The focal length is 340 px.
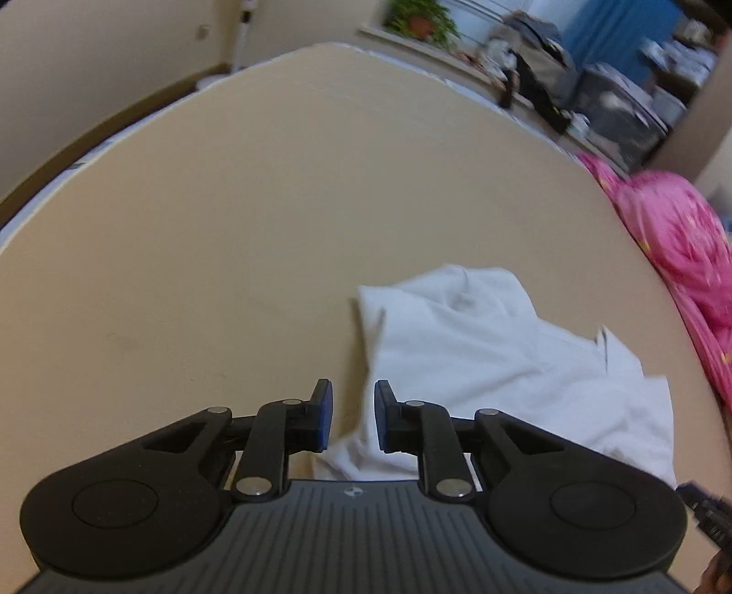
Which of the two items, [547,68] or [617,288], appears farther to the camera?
[547,68]

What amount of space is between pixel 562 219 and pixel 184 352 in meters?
0.738

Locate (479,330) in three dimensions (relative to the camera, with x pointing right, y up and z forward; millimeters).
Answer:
(99, -14, 270)

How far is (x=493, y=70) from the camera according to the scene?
1359mm

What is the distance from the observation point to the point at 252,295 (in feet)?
0.926

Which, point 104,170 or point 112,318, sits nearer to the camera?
point 112,318

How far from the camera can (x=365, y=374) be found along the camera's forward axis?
0.890ft

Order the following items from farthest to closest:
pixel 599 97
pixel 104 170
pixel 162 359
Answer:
pixel 599 97, pixel 104 170, pixel 162 359

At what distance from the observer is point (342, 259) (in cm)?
34.0

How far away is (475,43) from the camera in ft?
4.982

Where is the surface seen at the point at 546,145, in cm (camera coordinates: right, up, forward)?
(68.4, 62.0, 100.8)

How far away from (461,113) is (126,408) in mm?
998

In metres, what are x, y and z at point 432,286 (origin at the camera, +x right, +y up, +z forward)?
(0.062, 0.023, 0.292)

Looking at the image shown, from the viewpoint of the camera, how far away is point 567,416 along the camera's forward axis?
256 mm

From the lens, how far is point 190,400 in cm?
21.4

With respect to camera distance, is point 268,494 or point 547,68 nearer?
point 268,494

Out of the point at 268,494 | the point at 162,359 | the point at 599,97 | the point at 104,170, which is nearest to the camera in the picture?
the point at 268,494

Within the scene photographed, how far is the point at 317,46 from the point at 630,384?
4.123 ft

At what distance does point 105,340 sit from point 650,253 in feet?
4.346

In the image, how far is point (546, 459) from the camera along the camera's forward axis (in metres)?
0.065

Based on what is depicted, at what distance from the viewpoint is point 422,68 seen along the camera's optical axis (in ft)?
4.664

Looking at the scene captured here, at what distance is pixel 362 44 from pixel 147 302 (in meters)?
1.789

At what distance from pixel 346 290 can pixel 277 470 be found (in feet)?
0.844
